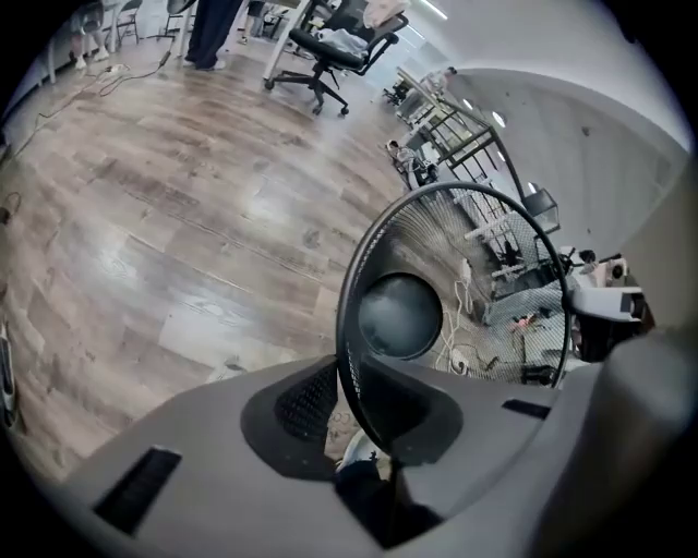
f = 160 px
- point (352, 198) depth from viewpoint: 72.5 centimetres
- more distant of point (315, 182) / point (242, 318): Point (315, 182)
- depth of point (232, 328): 33.4 centimetres
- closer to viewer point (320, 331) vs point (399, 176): Point (320, 331)
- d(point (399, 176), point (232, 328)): 141.5 centimetres
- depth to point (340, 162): 78.0 centimetres
